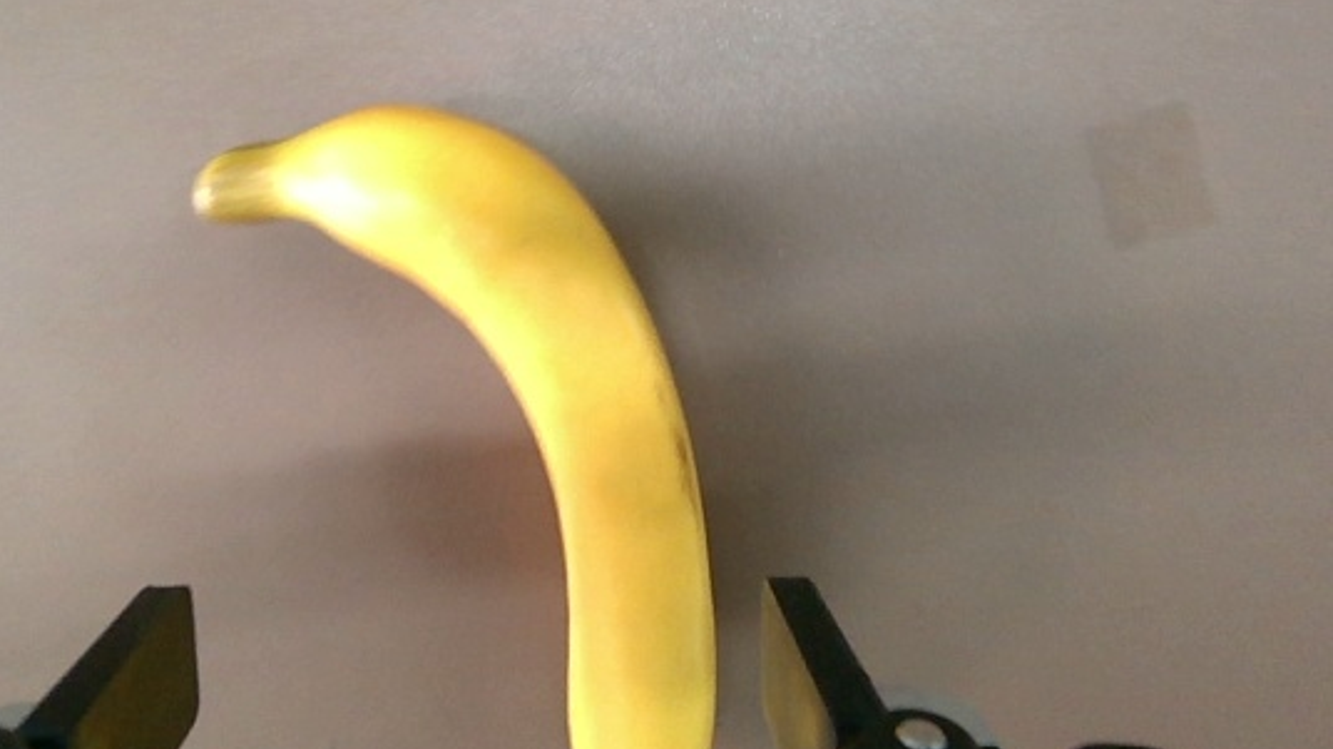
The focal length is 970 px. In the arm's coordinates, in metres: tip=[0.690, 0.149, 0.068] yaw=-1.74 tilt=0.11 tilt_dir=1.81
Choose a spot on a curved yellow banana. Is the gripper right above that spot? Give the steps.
Curved yellow banana: pixel (428, 192)
Going straight down, the gripper lands at: (539, 437)
Offset right in the image ~ -0.020 m
Offset up in the image ~ 0.066 m
Image right, in the arm's axes = (cos(yaw), sin(yaw)) = (cos(-1.74), sin(-1.74)) = (-0.168, -0.986)
Image up, in the arm's axes = (-sin(yaw), cos(yaw)) = (0.986, -0.168)
Move = offset right * image right + offset up * image up = -0.020 * (-0.168, -0.986) + 0.066 * (0.986, -0.168) = (0.068, 0.009) m
Target = tip + move = (0.690, 0.149) + (0.068, 0.009) = (0.758, 0.158) m
Length of the move = sqrt(0.068**2 + 0.009**2) = 0.069 m
Lined up (within 0.02 m)? 0.069 >= 0.02, so no
